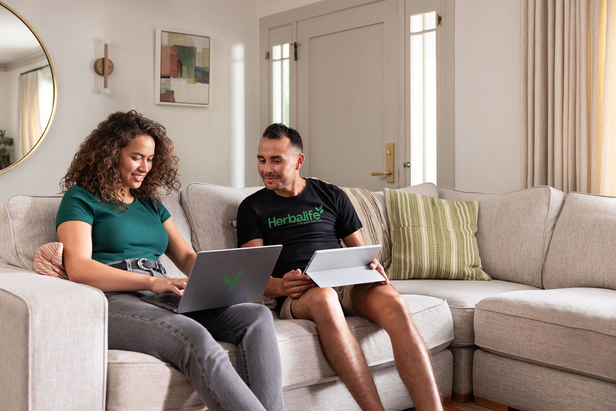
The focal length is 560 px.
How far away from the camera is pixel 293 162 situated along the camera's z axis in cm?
214

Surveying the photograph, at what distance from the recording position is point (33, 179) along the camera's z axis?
339 cm

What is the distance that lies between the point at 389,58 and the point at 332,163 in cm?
86

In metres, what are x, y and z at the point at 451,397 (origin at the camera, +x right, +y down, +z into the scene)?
(0.55, 0.74, 2.15)

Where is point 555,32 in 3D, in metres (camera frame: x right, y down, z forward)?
(1.31, -0.92, 2.95)

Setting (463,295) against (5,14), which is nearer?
(463,295)

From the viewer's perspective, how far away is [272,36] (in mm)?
4438

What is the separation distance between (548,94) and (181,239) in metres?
2.15

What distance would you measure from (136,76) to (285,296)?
8.25 feet

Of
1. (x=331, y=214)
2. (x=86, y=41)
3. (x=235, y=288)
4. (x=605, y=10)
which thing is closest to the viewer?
(x=235, y=288)

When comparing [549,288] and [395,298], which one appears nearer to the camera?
[395,298]

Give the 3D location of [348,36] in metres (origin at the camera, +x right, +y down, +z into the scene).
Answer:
(0.29, -1.22, 4.00)

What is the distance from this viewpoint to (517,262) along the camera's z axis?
2.54 m

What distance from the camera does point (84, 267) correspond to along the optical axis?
5.10ft

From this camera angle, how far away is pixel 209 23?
4188 millimetres

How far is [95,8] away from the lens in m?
3.66

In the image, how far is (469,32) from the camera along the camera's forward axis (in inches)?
133

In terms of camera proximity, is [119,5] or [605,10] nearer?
[605,10]

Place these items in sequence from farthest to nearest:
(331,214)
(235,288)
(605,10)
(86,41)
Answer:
(86,41)
(605,10)
(331,214)
(235,288)

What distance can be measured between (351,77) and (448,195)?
1.40 metres

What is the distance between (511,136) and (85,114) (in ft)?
8.72

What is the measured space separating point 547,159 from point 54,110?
2.91 meters

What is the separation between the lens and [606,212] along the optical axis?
235cm
